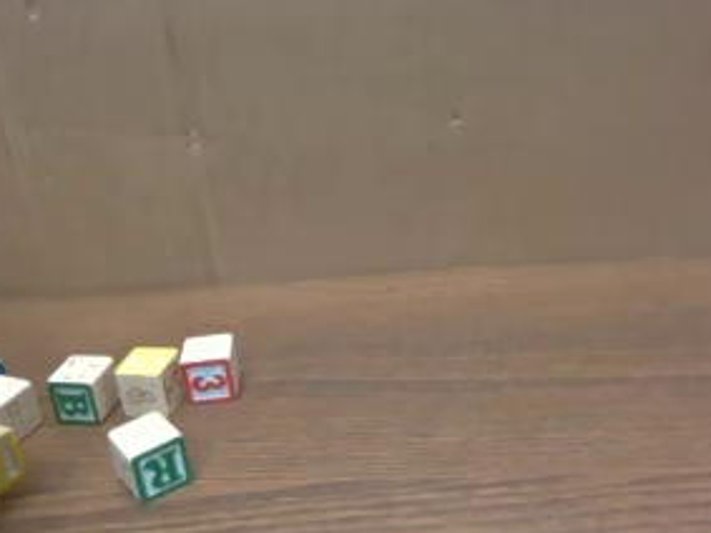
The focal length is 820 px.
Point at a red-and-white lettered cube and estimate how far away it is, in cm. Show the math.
Position in the image: (209, 360)
Edges: (207, 335), (213, 400)
Size in the image = √((213 - 207)² + (400 - 335)²) = 65 px
Real size ≈ 3.9 cm
Depth = focal length · real size / size in the image = 820 · 3.9 / 65 = 49.2 cm
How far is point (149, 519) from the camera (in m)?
0.401
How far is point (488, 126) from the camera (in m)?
0.574
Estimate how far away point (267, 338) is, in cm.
56.1
